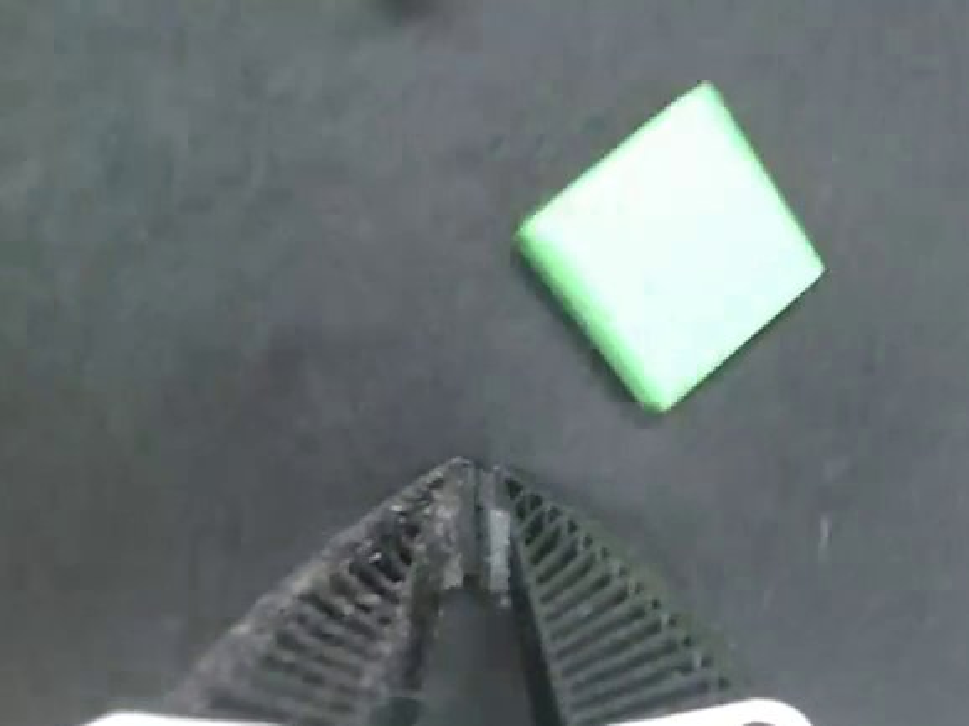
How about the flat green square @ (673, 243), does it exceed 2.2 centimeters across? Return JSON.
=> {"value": true}
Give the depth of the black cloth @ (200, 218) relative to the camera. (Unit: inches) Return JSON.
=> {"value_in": 4.4}
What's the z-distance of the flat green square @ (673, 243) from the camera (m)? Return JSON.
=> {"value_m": 0.124}
